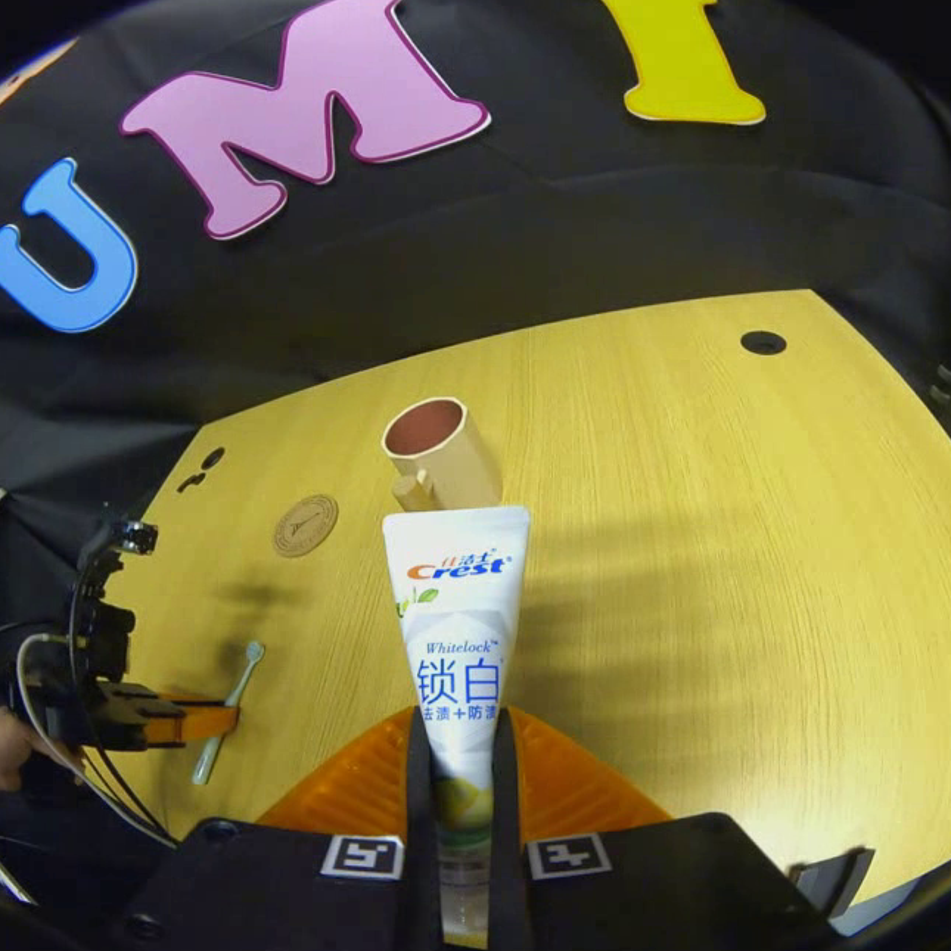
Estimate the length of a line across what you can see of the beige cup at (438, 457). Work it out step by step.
Actual size ≈ 7.6 cm
Edges: (396, 467), (485, 446)
Size in the image = √((485 − 396)² + (467 − 446)²) = 91 px
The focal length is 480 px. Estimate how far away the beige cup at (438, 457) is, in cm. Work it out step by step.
Distance from the camera = focal length × actual size ÷ size in the image = 480 × 7.6 ÷ 91 = 40.1 cm
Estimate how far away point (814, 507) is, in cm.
29.3
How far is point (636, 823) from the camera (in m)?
0.07
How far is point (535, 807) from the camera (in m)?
0.08
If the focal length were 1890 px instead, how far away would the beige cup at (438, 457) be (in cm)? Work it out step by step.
Distance from the camera = focal length × actual size ÷ size in the image = 1890 × 7.6 ÷ 91 = 157.8 cm
